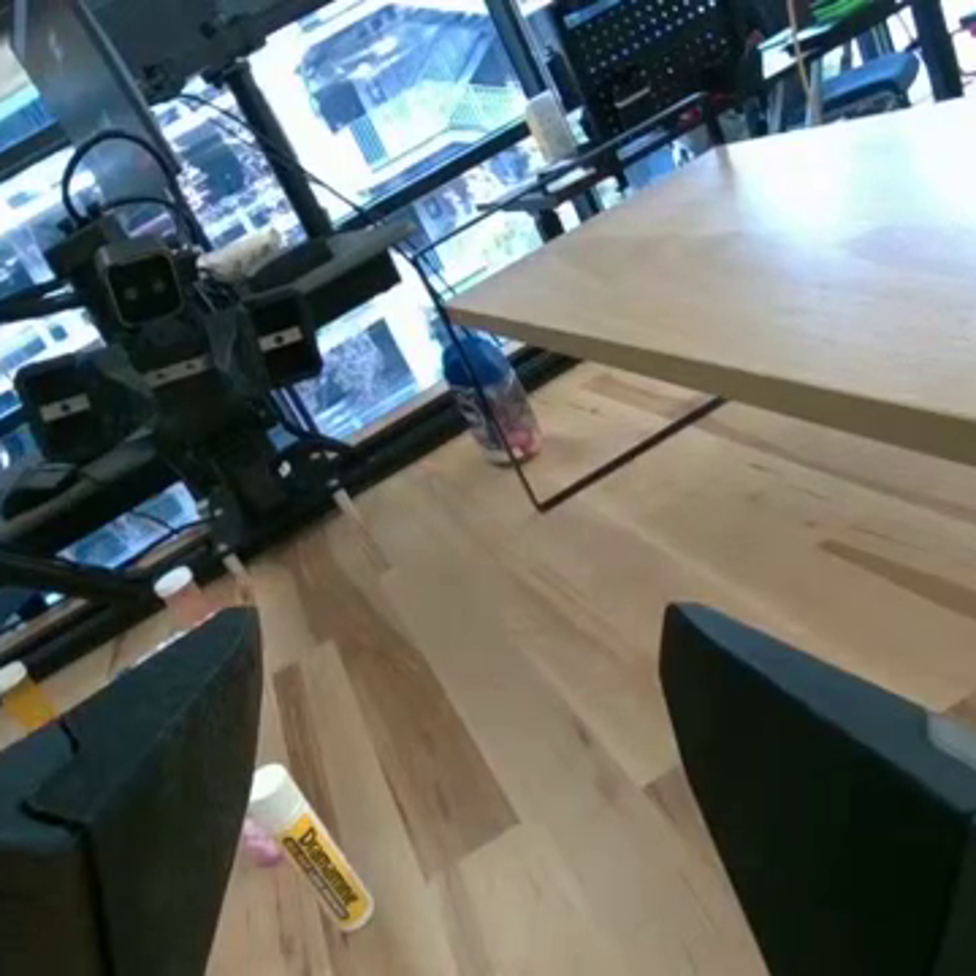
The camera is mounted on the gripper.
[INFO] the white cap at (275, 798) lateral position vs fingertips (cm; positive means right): -5
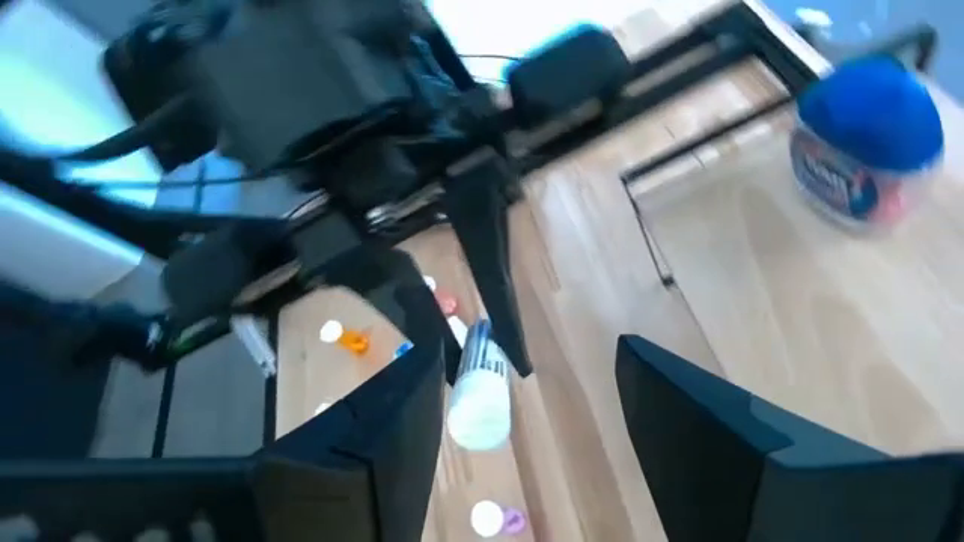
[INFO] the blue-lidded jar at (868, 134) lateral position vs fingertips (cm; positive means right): +17
